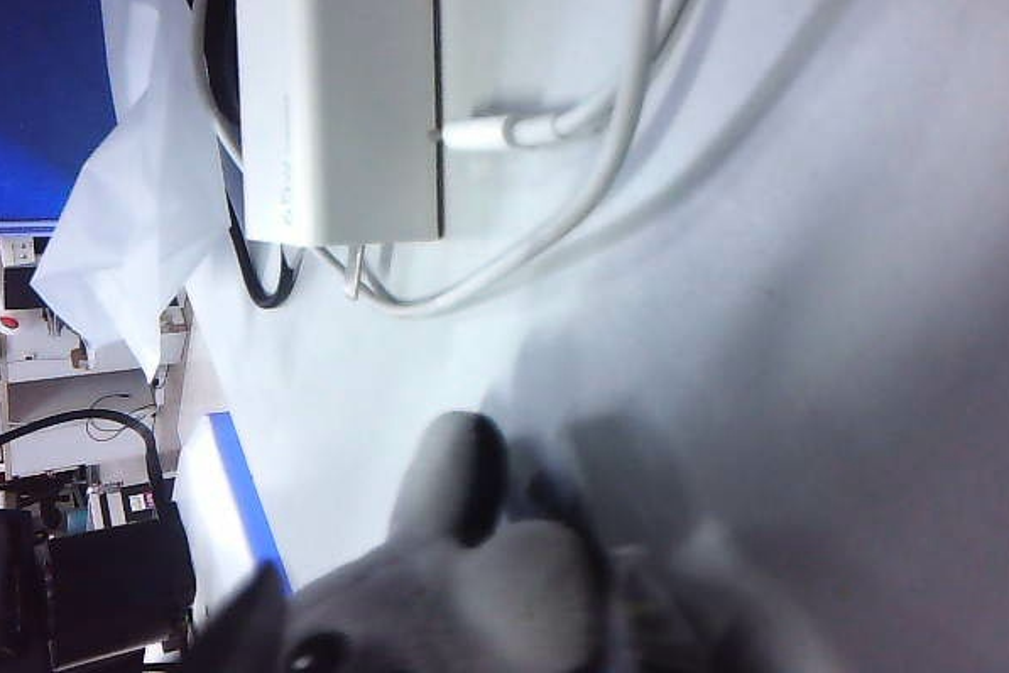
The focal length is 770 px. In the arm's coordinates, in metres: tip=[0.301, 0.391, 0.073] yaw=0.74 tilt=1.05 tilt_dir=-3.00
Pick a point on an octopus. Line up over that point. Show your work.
Octopus: pixel (507, 580)
Where the gripper would land: (674, 504)
Gap right in the image ≈ -0.005 m
Gap up in the image ≈ -0.007 m
Image right, in the arm's axes = (cos(yaw), sin(yaw)) = (cos(0.74), sin(0.74)) = (0.738, 0.674)
Image up, in the arm's axes = (-sin(yaw), cos(yaw)) = (-0.674, 0.738)
Move = gap right × image right + gap up × image up = -0.005 × (0.738, 0.674) + (-0.007) × (-0.674, 0.738) = (0.001, -0.009) m
Target = tip + move = (0.301, 0.391) + (0.001, -0.009) = (0.302, 0.382) m
Distance to move = √(0.001² + (-0.009)²) = 0.009 m
Lined up to begin with (within 0.02 m)? 0.009 < 0.02, so yes
